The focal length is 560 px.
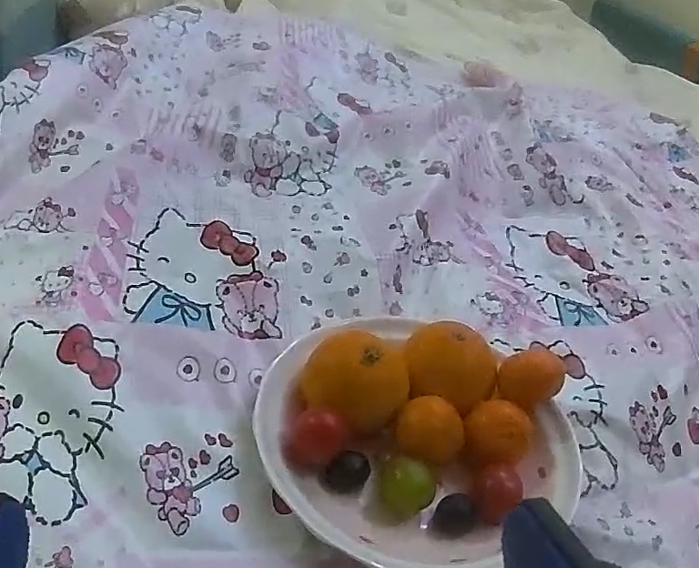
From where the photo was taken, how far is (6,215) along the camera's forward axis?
1.230 ft

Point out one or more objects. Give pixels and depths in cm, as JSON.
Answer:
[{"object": "plate", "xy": [403, 547], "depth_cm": 26.5}, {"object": "pink cartoon-cat bed cover", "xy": [171, 193], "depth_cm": 45.1}]

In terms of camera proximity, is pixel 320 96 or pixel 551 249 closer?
pixel 551 249

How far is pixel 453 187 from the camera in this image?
21.58 inches

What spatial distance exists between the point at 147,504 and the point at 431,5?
4.354 feet

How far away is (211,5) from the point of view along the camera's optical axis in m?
0.802

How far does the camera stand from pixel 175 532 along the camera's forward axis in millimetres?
241

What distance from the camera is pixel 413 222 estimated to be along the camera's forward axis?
476 mm

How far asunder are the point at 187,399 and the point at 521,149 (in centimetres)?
48.0

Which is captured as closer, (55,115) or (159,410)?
(159,410)

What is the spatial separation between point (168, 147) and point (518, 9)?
3.775 feet

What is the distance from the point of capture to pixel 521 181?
23.07 inches

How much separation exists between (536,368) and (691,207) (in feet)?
1.778

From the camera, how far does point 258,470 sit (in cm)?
28.3

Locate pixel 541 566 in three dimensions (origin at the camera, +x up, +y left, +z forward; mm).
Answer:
(-48, -36, 85)

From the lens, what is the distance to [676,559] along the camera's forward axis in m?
0.277

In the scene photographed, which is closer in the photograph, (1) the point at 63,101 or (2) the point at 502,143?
(1) the point at 63,101

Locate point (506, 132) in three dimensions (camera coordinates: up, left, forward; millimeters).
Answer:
(183, -192, 644)
